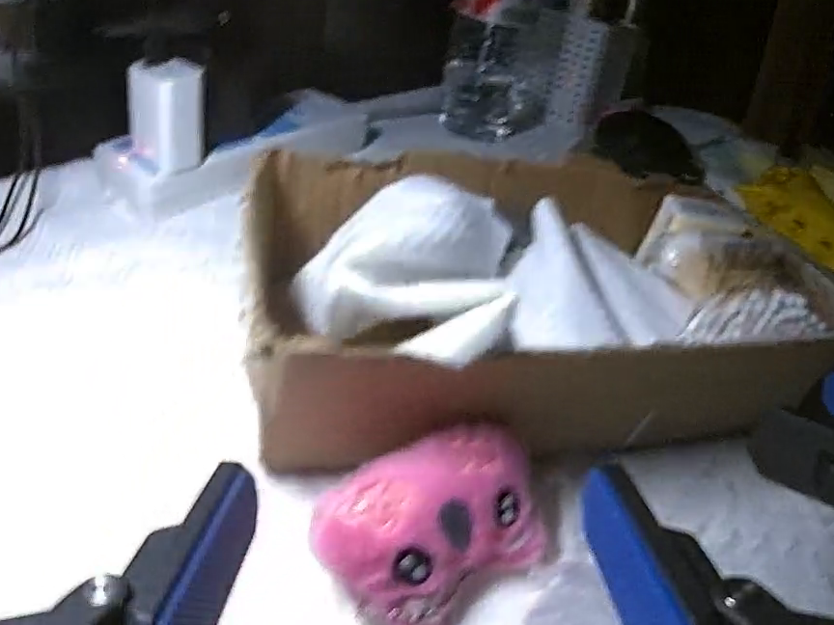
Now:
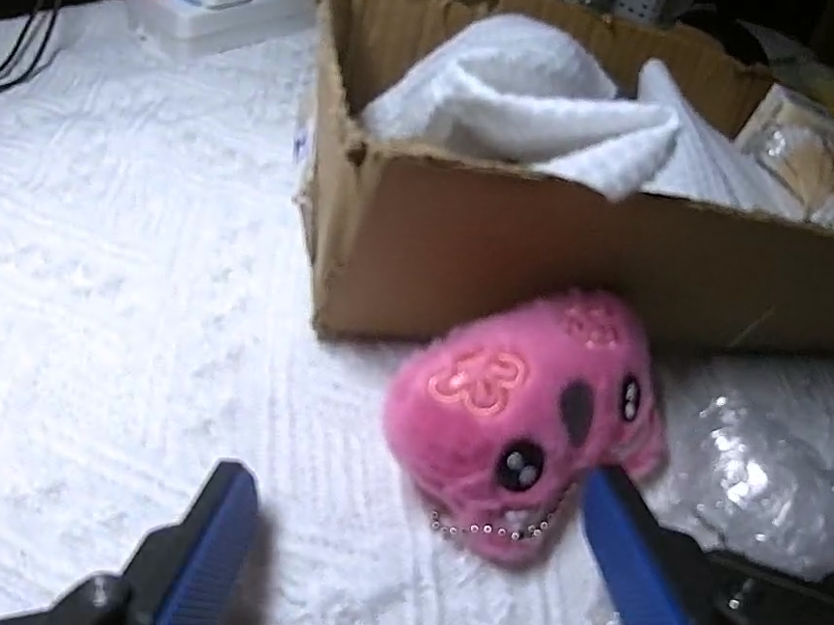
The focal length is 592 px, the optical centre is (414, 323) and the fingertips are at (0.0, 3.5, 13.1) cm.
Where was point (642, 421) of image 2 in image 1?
[522, 523]
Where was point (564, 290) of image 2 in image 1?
[452, 426]
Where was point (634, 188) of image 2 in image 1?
[479, 356]
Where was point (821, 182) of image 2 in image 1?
[703, 288]
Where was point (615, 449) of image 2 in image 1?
[501, 547]
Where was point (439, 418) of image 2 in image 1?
[347, 534]
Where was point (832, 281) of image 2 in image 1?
[708, 379]
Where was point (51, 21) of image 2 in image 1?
[33, 184]
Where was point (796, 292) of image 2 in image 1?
[671, 396]
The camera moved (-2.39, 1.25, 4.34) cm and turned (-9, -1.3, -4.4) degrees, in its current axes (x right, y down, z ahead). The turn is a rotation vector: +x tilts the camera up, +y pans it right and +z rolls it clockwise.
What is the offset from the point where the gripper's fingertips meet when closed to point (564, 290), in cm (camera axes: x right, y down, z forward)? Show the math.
In image 1: (452, 426)
Lens distortion: small
Corrected for the turn = (452, 426) rotated by (9, 1.3, 4.4) degrees = (460, 335)
Shift in x = 460 - 564 = -104 px
Pixels from centre = 460 - 414 = 46 px
Depth = (focal length × move right - pixels from centre × move ahead) / shift = (592 × (-2.39) - 46 × 4.34) / (-104) = (-1414.88 - 199.64) / (-104) = -1614.52 / (-104) = 15.5 cm
Right of the camera = (x - centre x) × depth / focal length = (564 - 414) × 15.5 / 592 = 3.9 cm
Down from the camera = (y - centre y) × depth / focal length = (290 - 323) × 15.5 / 592 = -0.9 cm
Offset = (right, down, depth) - fingertips = (3.9, -0.9, 15.5) - (0.0, 3.5, 13.1) = (3.9, -4.4, 2.4) cm
Would the fingertips close on that exact spot? no
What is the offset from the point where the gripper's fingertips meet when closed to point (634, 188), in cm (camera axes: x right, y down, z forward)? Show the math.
In image 1: (479, 356)
Lens distortion: too large to triangulate
Estimated depth ≈ 11.1 cm
Right of the camera ≈ 4.4 cm
Down from the camera ≈ -2.7 cm
Offset = (right, down, depth) - fingertips = (4.4, -2.7, 11.1) - (0.0, 3.5, 13.1) = (4.4, -6.2, -2.0) cm
Would the fingertips close on that exact spot? no
